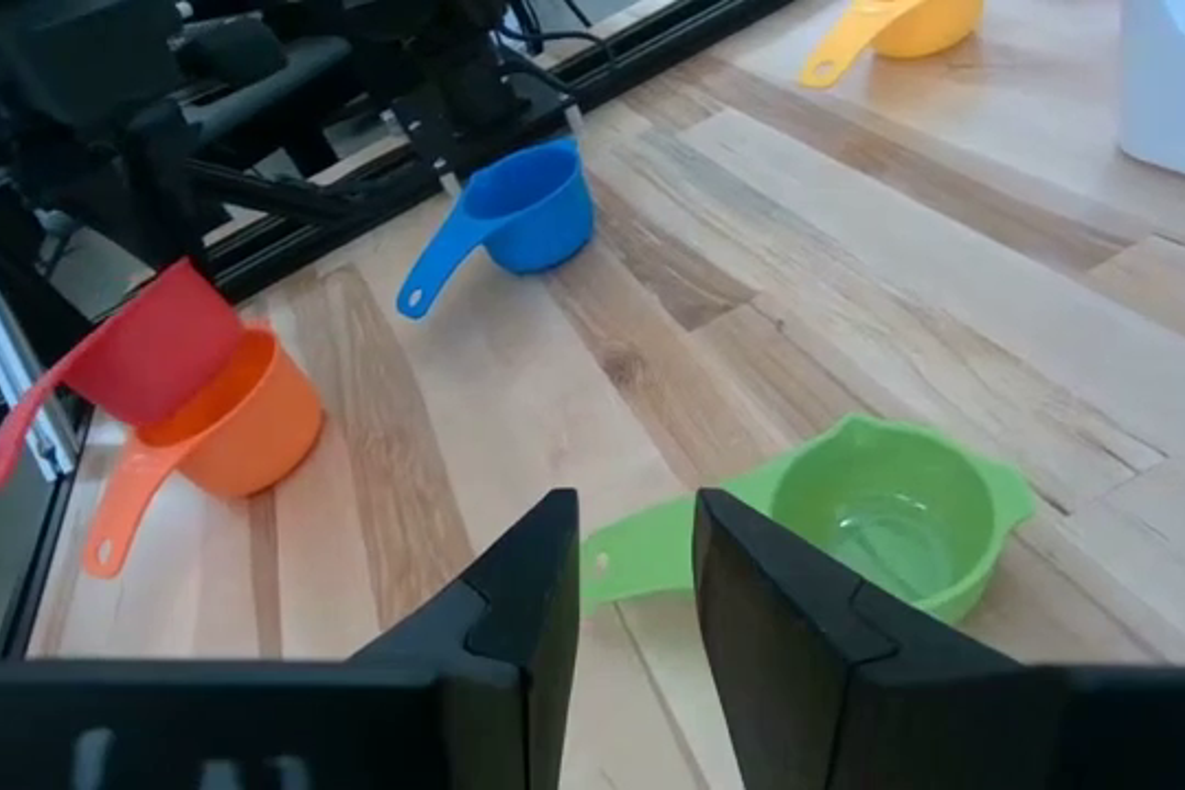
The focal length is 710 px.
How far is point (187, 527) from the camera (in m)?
0.376
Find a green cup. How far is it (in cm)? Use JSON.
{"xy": [896, 501], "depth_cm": 23.2}
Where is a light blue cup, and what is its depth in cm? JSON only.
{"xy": [545, 222], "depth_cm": 39.8}
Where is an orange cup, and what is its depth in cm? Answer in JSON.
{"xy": [238, 437], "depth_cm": 33.9}
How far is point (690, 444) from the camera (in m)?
0.294
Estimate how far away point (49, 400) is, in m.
0.480
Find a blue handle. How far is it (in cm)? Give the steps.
Location: (461, 233)
Edges: (402, 314), (474, 218)
Apparent size = sqrt((474 - 402)**2 + (314 - 218)**2) = 120 px
True size ~ 6.8 cm
Distance = focal length * true size / apparent size = 710 * 6.8 / 120 = 40.2 cm
